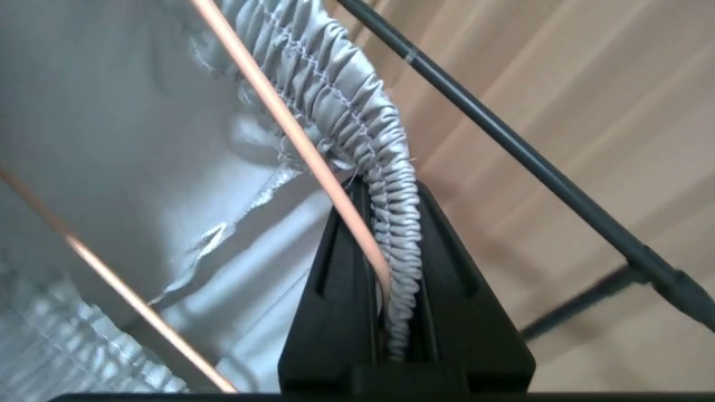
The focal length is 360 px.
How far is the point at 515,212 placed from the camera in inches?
27.09

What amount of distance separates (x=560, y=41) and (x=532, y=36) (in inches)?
1.61

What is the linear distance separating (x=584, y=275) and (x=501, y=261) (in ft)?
0.489

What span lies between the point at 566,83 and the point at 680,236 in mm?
311

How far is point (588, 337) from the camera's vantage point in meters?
0.737

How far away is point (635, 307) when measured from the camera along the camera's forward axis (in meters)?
0.667

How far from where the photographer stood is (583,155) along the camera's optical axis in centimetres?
59.6

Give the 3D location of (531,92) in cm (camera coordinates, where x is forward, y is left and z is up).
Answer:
(59.2, -28.7, 17.7)

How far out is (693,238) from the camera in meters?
0.576

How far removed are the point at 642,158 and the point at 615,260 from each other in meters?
0.196

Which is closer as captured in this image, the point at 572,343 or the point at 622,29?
the point at 622,29

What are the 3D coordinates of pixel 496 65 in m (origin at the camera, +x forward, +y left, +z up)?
(0.597, -0.233, 0.223)

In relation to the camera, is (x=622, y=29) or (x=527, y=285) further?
(x=527, y=285)

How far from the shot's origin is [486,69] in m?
0.606

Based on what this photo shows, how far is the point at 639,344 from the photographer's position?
69.3 cm

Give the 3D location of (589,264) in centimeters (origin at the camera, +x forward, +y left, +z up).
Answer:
(66.9, -43.3, -11.7)

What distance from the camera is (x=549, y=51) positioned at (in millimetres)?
559

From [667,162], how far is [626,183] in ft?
0.195

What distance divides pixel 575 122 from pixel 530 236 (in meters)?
0.224

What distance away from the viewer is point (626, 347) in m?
0.710
